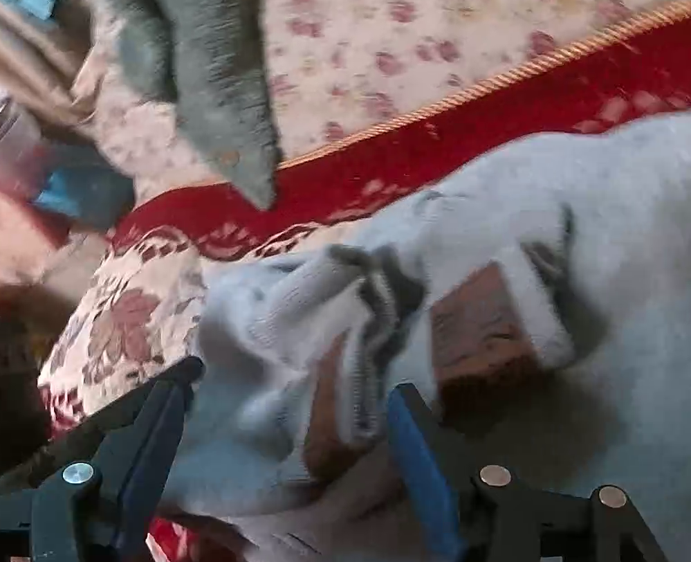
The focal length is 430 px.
Input: Give me the range from the camera to the point at 18,363. Answer in cm. Number only.
Output: 19.9
Input: Who is nearer to the camera, the point at 172,5 or the point at 597,515?
Output: point at 597,515
Input: From where this photo was taken, how far away is the point at 159,284, in cm? Number only.
Output: 61.9
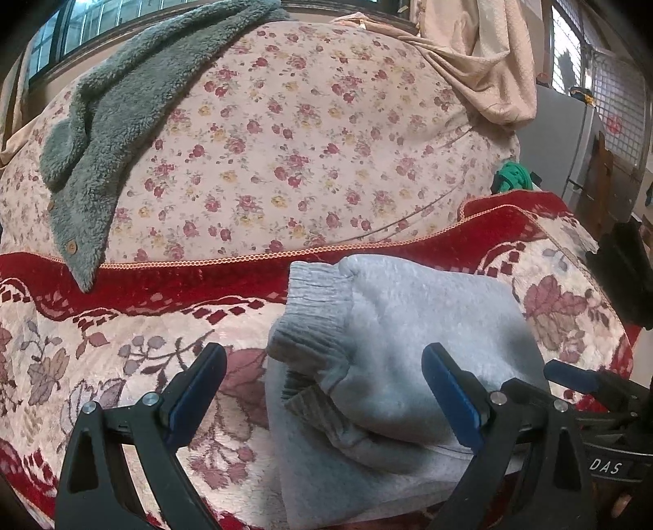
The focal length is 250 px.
Input: Give me the range from the camera to the point at 379,414. Answer in cm. Number only.
Output: 11.8
Input: Who is nearer to the camera, the point at 326,167 or the point at 433,401?
Output: point at 433,401
Input: From where this photo was taken, how far away is the point at 316,217, in cm? Number only.
Output: 45.1
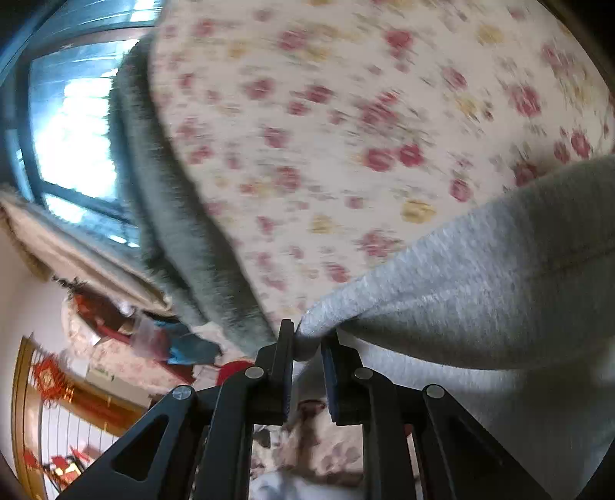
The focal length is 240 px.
Input: Give me the range from the camera to the point at 152,179. Answer in cm. Number only.
Output: 31.2
Input: Who is nearer to the camera, the point at 181,346 or the point at 414,227?
Output: point at 414,227
Input: From where this photo was taken, how far away is the point at 371,110, in cm? Number only.
Output: 16.6
